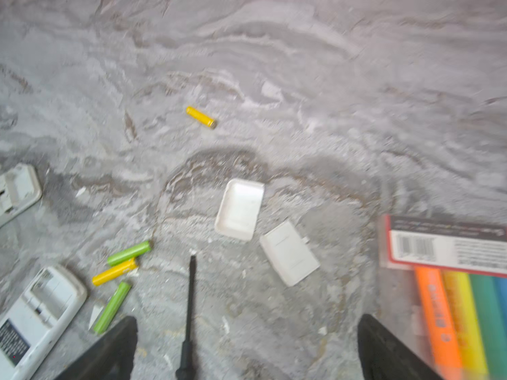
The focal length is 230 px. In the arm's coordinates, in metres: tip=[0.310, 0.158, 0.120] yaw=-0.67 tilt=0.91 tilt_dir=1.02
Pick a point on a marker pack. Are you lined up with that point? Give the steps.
Marker pack: pixel (464, 281)
Spot straight below the gripper: (263, 318)
Gap right in the image ≈ 0.151 m
Gap up in the image ≈ 0.023 m
Image right, in the arm's axes = (cos(yaw), sin(yaw)) = (cos(-0.67), sin(-0.67)) = (0.784, -0.621)
Image up, in the arm's axes = (-sin(yaw), cos(yaw)) = (0.621, 0.784)
Move = gap right * image right + gap up * image up = 0.151 * (0.784, -0.621) + 0.023 * (0.621, 0.784) = (0.133, -0.076) m
Target = tip + move = (0.310, 0.158) + (0.133, -0.076) = (0.443, 0.082) m
Distance to move = sqrt(0.133^2 + (-0.076)^2) = 0.153 m
Lined up (within 0.02 m)? 0.153 >= 0.02, so no
